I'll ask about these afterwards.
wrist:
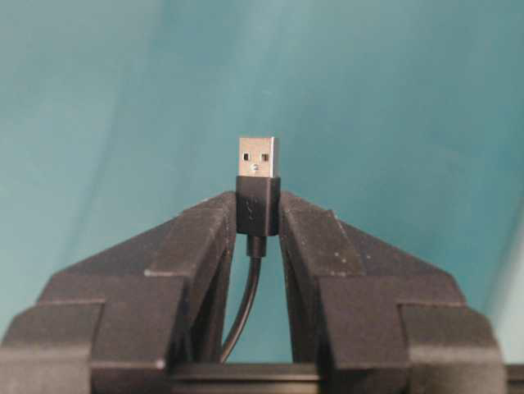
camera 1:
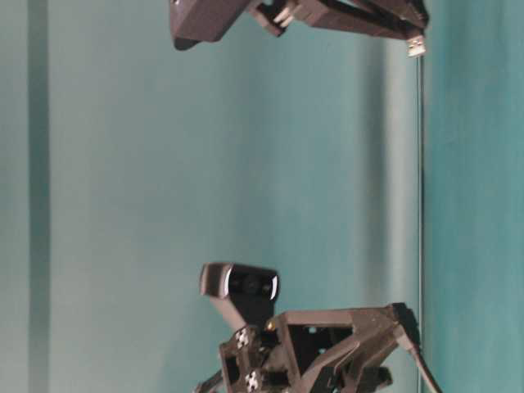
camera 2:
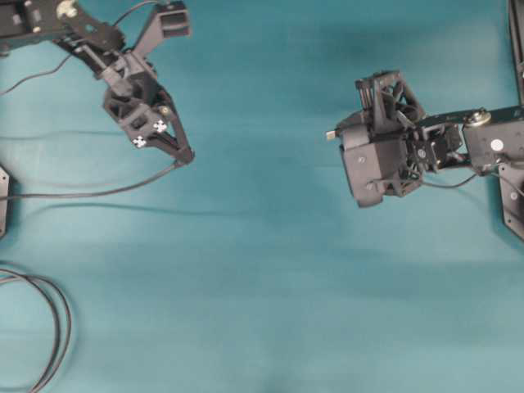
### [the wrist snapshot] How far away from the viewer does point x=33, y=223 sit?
Point x=33, y=223 lies at roughly 8.8 inches from the camera.

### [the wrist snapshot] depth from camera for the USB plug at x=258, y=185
The distance from the camera to the USB plug at x=258, y=185 is 5.4 inches.

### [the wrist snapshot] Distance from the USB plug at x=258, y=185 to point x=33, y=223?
The distance separating point x=33, y=223 and the USB plug at x=258, y=185 is roughly 5.1 inches.

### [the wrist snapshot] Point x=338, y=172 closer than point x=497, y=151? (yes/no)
Yes.

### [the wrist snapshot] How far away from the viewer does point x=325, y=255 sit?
Point x=325, y=255 has a depth from the camera of 3.1 inches.

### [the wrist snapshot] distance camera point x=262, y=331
The camera depth at point x=262, y=331 is 11.5 inches.

